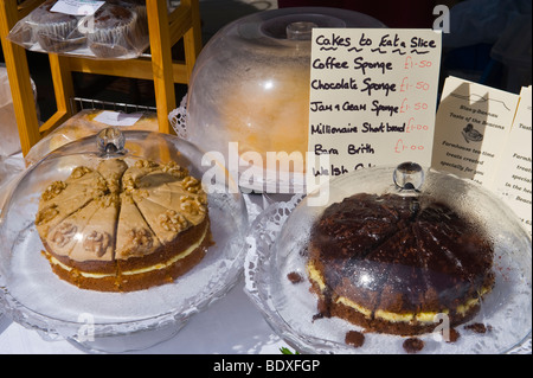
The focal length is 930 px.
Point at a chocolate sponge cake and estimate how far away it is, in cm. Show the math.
Location: (397, 264)
Edge pixels: (309, 252), (492, 274)
Apparent size = √((492 − 309)² + (274 − 252)²) = 184 px
Actual size ≈ 21.1 cm
Depth = focal length × actual size ÷ apparent size = 930 × 21.1 ÷ 184 = 106.6 cm
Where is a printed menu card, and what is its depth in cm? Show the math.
Location: (371, 98)
Edge pixels: (308, 189), (405, 30)
Apparent size = √((405 − 308)² + (189 − 30)²) = 186 px
Actual size ≈ 23.2 cm
Depth = focal length × actual size ÷ apparent size = 930 × 23.2 ÷ 186 = 116.0 cm
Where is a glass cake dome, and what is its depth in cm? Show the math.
Location: (259, 90)
Edge pixels: (241, 185), (295, 7)
Apparent size = √((295 − 241)² + (185 − 7)²) = 186 px
Actual size ≈ 26.2 cm
Depth = focal length × actual size ÷ apparent size = 930 × 26.2 ÷ 186 = 131.0 cm
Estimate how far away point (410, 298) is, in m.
1.04
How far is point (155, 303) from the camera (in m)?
1.12
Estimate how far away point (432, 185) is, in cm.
113.0
